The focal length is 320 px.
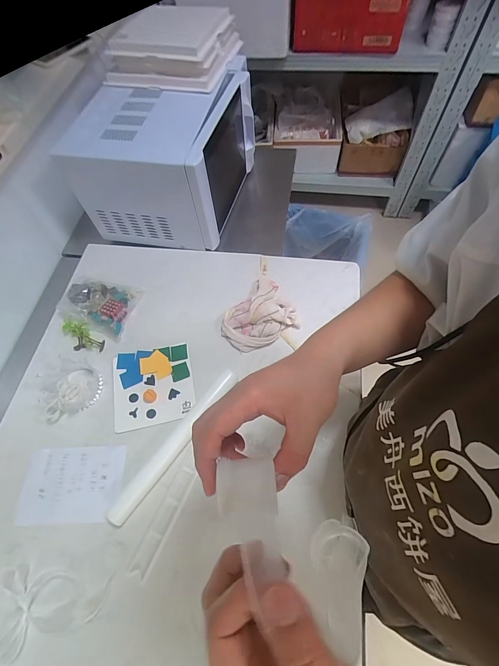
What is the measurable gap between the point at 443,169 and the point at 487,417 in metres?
1.865

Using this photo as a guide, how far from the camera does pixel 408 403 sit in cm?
30.3

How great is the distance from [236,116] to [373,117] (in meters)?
1.131

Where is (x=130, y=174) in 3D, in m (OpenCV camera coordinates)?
(-0.256, -0.339, 0.680)

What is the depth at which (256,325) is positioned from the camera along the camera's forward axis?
692mm

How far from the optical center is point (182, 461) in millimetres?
599

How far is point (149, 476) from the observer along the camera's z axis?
59.0 centimetres

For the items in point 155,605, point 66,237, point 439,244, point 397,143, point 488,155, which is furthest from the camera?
point 397,143

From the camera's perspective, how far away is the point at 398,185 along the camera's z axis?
5.686ft

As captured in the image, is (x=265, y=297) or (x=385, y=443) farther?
(x=265, y=297)

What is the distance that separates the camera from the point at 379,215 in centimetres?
199.3

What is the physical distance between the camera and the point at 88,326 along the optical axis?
0.731m

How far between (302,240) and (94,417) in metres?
1.030

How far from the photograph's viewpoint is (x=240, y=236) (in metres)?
1.163

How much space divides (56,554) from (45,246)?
72.9cm

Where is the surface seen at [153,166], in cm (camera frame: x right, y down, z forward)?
(-19.7, -34.2, 65.0)

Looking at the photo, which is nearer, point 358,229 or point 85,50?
point 85,50

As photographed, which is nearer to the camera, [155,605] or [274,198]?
[155,605]

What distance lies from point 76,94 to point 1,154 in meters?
0.257

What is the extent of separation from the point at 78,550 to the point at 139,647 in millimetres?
171

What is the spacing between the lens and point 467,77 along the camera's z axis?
4.082 ft

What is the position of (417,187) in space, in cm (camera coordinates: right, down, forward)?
(91.7, -79.3, 173.4)

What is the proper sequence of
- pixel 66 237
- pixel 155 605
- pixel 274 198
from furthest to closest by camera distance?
pixel 274 198
pixel 66 237
pixel 155 605
